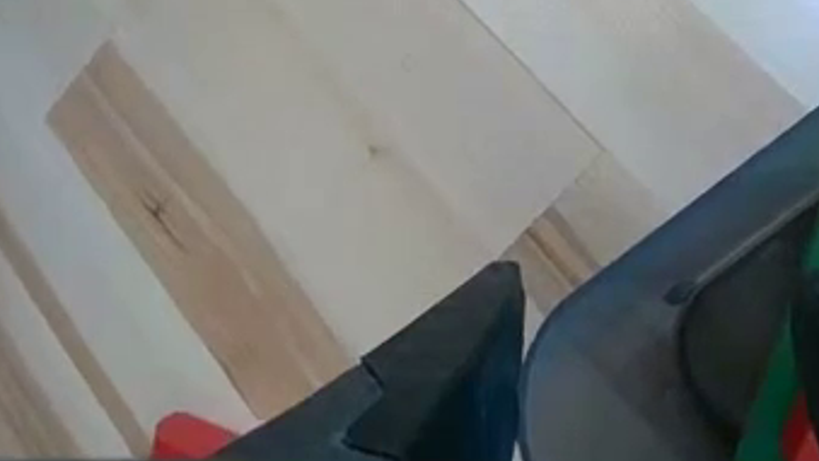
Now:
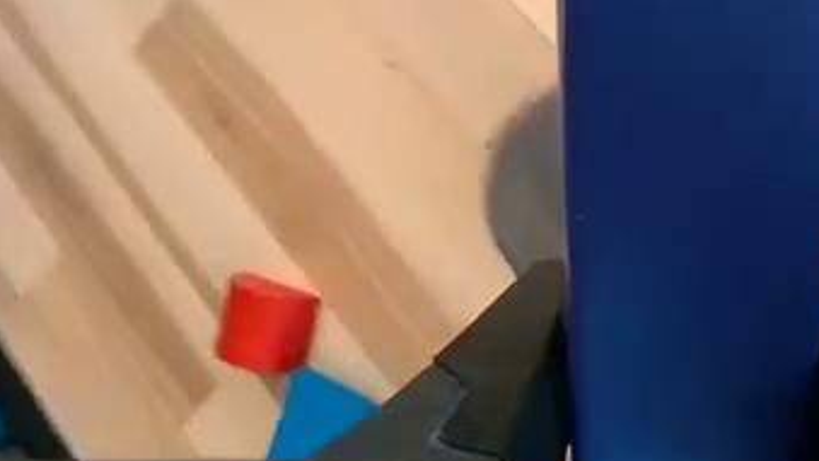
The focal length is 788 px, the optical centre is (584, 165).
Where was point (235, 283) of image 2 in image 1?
[165, 428]
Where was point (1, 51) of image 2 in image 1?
out of view
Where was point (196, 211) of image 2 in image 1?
[121, 327]
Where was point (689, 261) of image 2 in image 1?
moved
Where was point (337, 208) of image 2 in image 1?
[300, 334]
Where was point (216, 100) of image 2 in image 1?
[148, 185]
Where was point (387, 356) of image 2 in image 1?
out of view
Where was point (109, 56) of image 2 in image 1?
[17, 124]
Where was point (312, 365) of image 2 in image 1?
out of view
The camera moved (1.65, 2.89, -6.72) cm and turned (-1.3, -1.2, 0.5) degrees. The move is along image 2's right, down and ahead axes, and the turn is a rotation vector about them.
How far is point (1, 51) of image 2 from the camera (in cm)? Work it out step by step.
Same point in image 1: out of view, so can't triangulate
Depth by eye ~ 36.2 cm
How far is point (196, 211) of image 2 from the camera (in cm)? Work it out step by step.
Same point in image 1: (121, 327)
Lens distortion: small
Without the rotation = (121, 327) rotated by (1.3, 1.2, -0.5) degrees = (146, 311)
Shift in y = 311 - 211 = 100 px
Pixels from centre = 311 - 165 = 146 px
Depth = (focal length * move down - pixels from centre * move ahead) / shift = (788 * 2.89 - 146 * (-6.72)) / 100 = (2277.32 - (-981.12)) / 100 = 3258.44 / 100 = 32.6 cm
